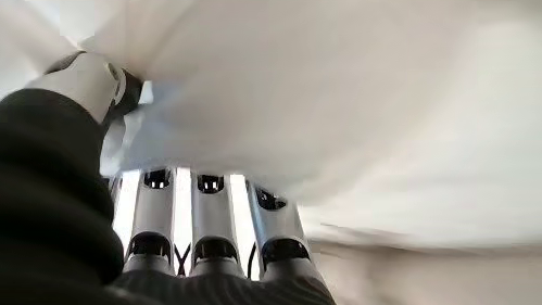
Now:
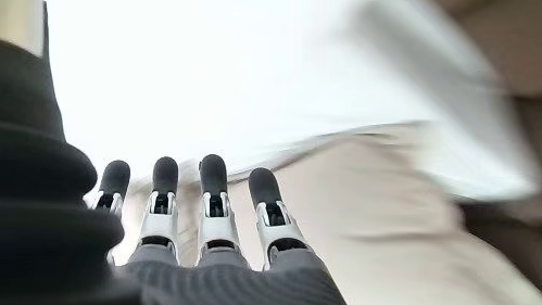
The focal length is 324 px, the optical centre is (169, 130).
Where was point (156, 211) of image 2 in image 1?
moved
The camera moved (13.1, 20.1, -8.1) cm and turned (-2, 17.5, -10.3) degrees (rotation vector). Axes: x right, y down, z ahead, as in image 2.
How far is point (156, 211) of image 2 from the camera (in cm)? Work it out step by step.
In image 1: it moved, so can't triangulate
Depth ≈ 12.2 cm
